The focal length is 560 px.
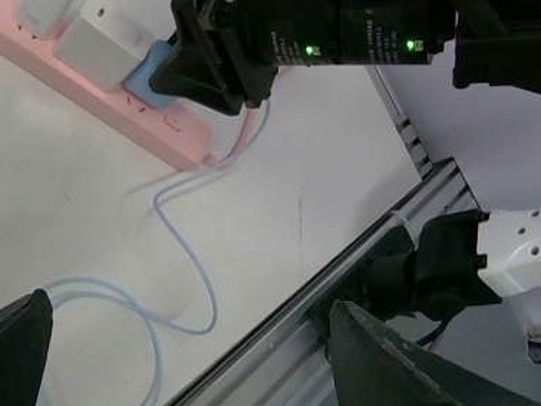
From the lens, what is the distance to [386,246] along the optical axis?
66.0cm

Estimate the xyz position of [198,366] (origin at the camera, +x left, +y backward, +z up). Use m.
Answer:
(0.061, -0.464, -0.138)

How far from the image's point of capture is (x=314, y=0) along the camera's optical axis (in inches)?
12.77

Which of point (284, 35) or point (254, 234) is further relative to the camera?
point (254, 234)

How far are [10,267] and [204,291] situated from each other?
0.554 feet

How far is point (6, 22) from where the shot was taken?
1.326ft

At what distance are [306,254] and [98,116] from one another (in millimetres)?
253

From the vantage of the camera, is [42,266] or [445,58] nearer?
[42,266]

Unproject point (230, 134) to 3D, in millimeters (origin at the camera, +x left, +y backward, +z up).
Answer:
(41, -562, 68)

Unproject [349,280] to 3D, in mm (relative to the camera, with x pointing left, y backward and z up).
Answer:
(-82, -601, -82)

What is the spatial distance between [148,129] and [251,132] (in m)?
0.145

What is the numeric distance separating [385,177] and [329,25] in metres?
0.413

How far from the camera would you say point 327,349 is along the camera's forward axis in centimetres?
55.8

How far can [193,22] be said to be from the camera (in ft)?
1.100

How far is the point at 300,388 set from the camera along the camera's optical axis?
0.530 meters

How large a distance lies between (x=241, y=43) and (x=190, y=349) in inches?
9.98

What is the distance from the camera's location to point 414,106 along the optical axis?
0.832 meters

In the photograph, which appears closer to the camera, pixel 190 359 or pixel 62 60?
pixel 62 60

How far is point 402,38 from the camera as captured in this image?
0.319 metres

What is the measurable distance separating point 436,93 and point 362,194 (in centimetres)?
22.1

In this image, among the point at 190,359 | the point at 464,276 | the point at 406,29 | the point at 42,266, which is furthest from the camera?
the point at 464,276

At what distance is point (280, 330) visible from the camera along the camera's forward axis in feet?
1.750

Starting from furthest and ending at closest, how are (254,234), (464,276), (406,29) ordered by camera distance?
(254,234), (464,276), (406,29)
